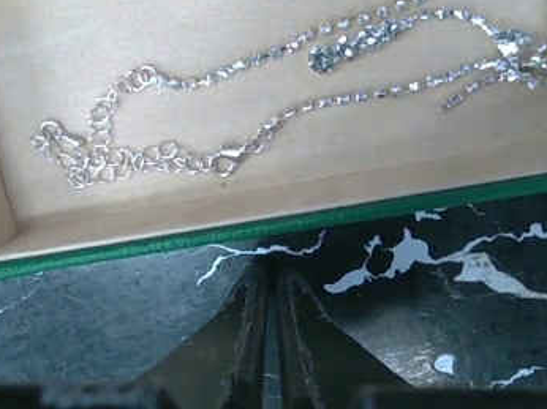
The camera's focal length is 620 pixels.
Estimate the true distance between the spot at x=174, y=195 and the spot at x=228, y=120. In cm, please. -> 2.2 centimetres
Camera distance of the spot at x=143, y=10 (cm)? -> 13.5 centimetres
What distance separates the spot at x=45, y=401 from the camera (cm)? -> 3.4 centimetres
